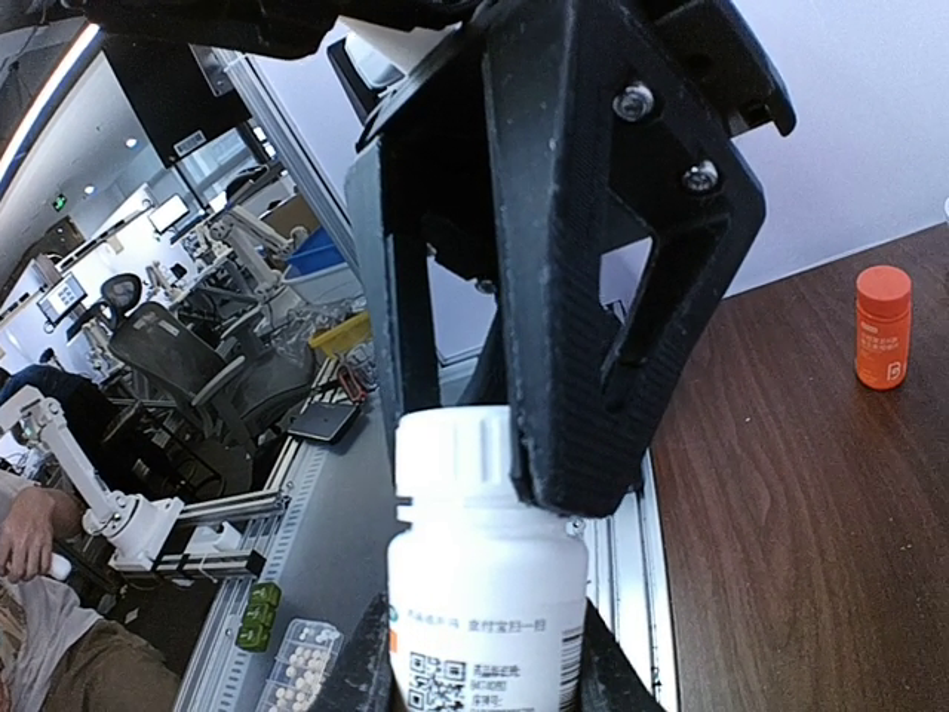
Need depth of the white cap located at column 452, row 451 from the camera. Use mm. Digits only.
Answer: 68
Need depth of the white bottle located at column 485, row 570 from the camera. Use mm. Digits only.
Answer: 61
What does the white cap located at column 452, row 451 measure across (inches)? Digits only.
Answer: 0.5
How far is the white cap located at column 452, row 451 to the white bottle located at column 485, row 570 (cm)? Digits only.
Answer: 1.7
